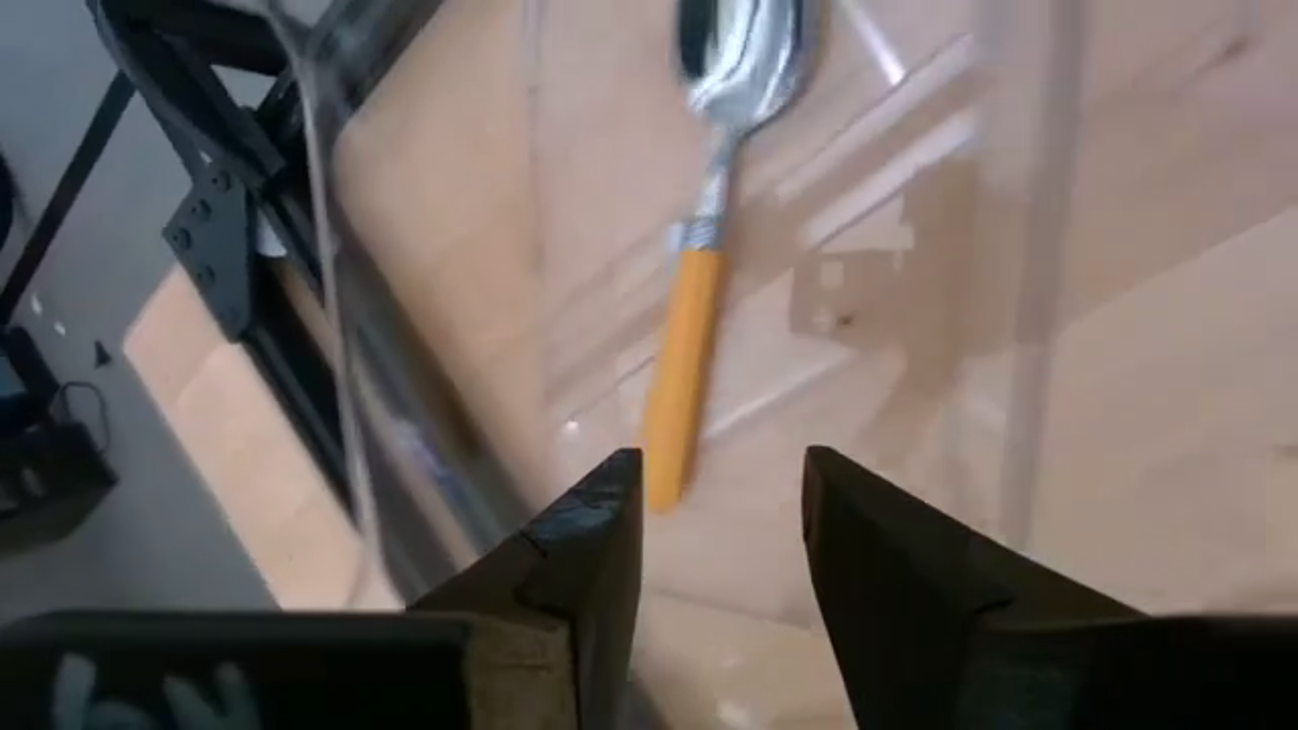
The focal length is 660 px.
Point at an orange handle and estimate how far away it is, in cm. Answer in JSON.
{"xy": [674, 406], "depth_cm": 22.1}
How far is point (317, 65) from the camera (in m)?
0.243
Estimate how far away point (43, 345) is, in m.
1.948
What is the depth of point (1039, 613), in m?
0.057
